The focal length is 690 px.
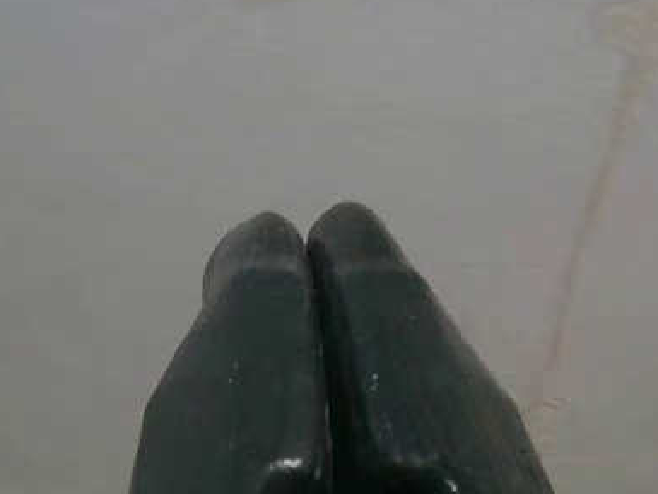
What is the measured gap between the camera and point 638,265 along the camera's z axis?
521mm

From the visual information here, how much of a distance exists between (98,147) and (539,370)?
0.391 m

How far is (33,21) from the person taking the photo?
0.463 meters

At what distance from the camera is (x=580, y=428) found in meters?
0.616

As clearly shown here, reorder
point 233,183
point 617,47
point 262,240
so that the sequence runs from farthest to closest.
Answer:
point 233,183 > point 617,47 > point 262,240

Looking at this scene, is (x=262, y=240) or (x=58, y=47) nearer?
(x=262, y=240)

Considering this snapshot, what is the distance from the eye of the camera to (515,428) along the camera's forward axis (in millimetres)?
66

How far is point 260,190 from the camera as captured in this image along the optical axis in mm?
519

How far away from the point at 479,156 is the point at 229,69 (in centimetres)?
18.1

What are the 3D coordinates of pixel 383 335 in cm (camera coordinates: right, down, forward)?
(0.5, 0.8, 6.8)

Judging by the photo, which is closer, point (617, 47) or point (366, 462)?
point (366, 462)

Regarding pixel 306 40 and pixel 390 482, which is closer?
pixel 390 482

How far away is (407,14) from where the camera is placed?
433 millimetres

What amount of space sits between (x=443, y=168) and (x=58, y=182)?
301 mm

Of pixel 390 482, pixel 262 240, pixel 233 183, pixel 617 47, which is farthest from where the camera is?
pixel 233 183

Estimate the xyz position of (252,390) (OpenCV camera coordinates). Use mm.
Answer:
(-7, 13, 61)

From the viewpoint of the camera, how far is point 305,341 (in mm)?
68

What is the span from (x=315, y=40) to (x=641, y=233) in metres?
0.261

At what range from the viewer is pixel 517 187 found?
49.5cm

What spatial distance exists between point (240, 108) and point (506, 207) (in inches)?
7.88

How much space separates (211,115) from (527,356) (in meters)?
0.313

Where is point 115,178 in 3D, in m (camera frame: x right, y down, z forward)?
(-0.169, -0.053, 0.529)

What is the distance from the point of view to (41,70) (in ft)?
1.587
